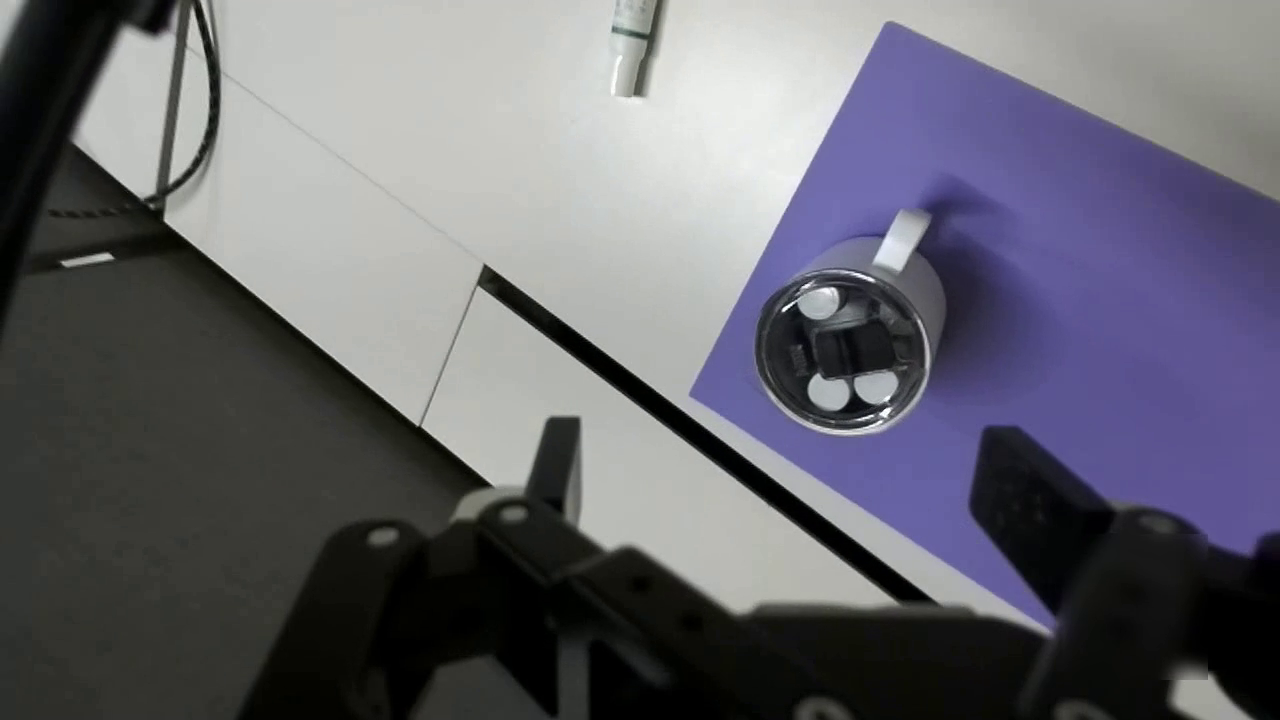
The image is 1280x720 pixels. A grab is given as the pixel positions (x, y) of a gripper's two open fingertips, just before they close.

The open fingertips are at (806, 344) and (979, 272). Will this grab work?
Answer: No

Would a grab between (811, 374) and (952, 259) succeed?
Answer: No

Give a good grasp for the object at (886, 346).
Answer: [[818, 248], [929, 392]]

